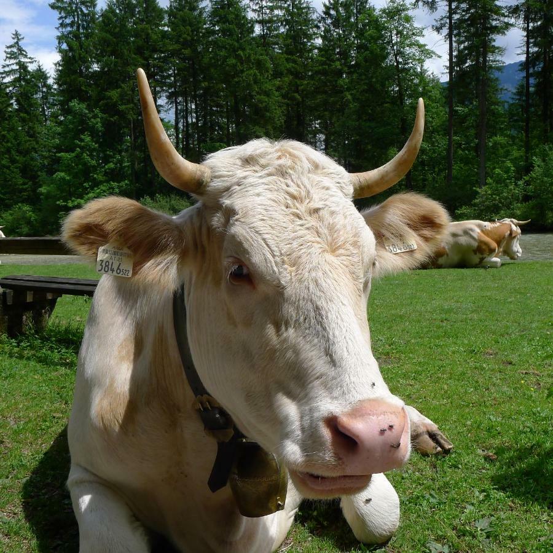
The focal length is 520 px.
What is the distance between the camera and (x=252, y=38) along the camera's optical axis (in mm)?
40781

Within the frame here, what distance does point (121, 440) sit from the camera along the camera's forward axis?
98.6 inches

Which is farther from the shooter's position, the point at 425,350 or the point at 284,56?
the point at 284,56

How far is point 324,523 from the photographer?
3.05 m

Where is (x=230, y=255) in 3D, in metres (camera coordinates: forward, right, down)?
(2.08, -0.19, -0.08)

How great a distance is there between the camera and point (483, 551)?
273 cm

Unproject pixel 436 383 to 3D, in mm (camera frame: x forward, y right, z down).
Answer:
(5594, 1722, 1154)

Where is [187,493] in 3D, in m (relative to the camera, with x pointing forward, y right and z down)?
(2.54, -0.43, 1.06)

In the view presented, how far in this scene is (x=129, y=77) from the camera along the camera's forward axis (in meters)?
44.1

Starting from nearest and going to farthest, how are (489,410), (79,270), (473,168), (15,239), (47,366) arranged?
1. (489,410)
2. (47,366)
3. (15,239)
4. (79,270)
5. (473,168)

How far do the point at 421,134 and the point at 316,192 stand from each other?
72 centimetres

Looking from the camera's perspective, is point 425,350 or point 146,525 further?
point 425,350

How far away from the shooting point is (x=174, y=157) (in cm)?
219

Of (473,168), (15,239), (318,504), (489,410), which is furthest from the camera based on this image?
(473,168)

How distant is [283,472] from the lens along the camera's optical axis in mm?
2531

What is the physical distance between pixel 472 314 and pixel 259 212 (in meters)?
8.06

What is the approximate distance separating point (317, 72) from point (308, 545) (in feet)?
141

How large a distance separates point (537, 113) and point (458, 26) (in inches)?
470

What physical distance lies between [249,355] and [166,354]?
0.75 meters

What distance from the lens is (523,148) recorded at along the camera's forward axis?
37.8m

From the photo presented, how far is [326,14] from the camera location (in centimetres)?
4362

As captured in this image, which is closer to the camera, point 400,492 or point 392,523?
point 392,523

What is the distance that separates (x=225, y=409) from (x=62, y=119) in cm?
5072
